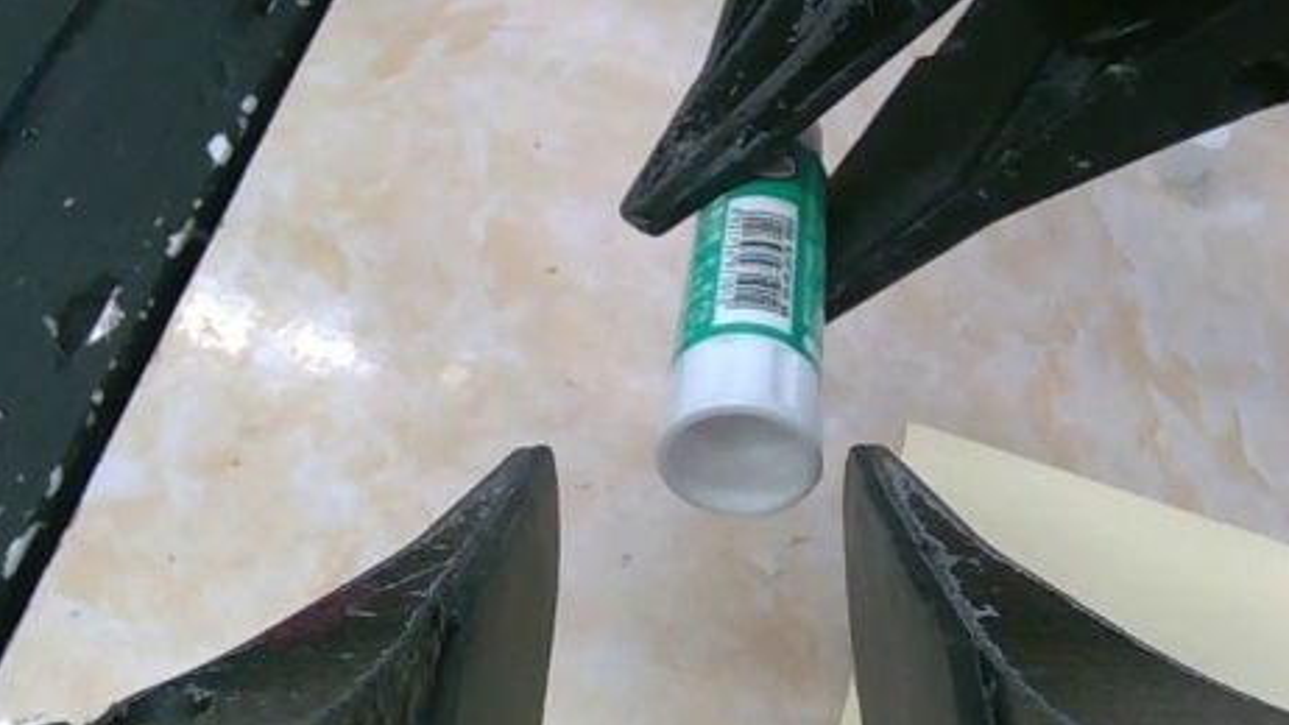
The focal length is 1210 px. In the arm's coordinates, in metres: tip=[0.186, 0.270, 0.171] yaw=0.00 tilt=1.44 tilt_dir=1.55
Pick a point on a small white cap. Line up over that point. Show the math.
Small white cap: pixel (737, 458)
Going straight down, the gripper lands at: (702, 481)
Gap right in the image ~ 0.002 m
Gap up in the image ~ -0.001 m
Image right, in the arm's axes = (cos(yaw), sin(yaw)) = (cos(0.00), sin(0.00)) = (1.000, 0.000)
Image up, in the arm's axes = (-sin(yaw), cos(yaw)) = (0.000, 1.000)
Move = gap right * image right + gap up * image up = 0.002 * (1.000, 0.000) + (-0.001) * (0.000, 1.000) = (0.002, -0.001) m
Goal = tip + move = (0.186, 0.270) + (0.002, -0.001) = (0.188, 0.269) m
Length of the move = sqrt(0.002**2 + (-0.001)**2) = 0.002 m
Lined up before moving (within 0.02 m)? 0.002 < 0.02, so yes
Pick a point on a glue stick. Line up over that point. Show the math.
Glue stick: pixel (746, 377)
Going straight down, the gripper lands at: (702, 481)
Gap right in the image ~ 0.001 m
Gap up in the image ~ 0.006 m
Image right, in the arm's axes = (cos(yaw), sin(yaw)) = (cos(0.00), sin(0.00)) = (1.000, 0.000)
Image up, in the arm's axes = (-sin(yaw), cos(yaw)) = (0.000, 1.000)
Move = gap right * image right + gap up * image up = 0.001 * (1.000, 0.000) + 0.006 * (0.000, 1.000) = (0.001, 0.006) m
Goal = tip + move = (0.186, 0.270) + (0.001, 0.006) = (0.187, 0.276) m
Length of the move = sqrt(0.001**2 + 0.006**2) = 0.006 m
Lined up before moving (within 0.02 m)? 0.006 < 0.02, so yes
